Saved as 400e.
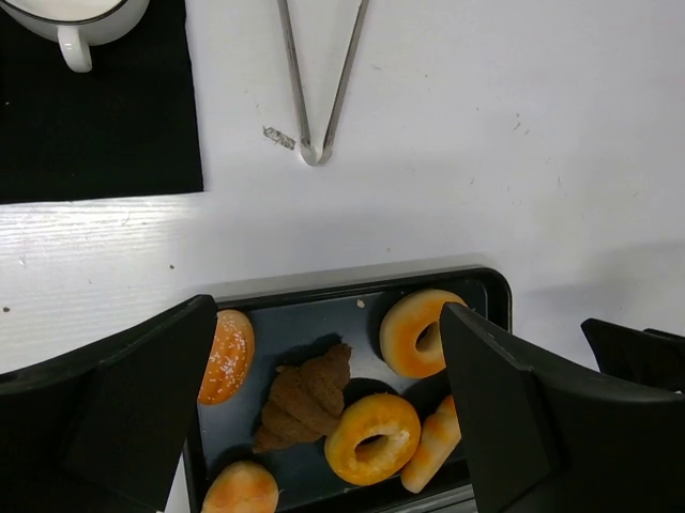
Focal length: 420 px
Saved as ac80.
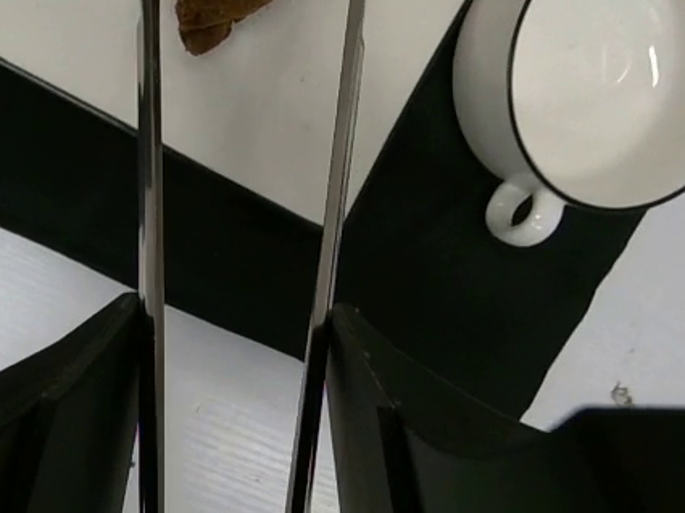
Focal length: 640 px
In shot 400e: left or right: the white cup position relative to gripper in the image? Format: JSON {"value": "left"}
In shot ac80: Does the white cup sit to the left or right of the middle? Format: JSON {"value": "right"}
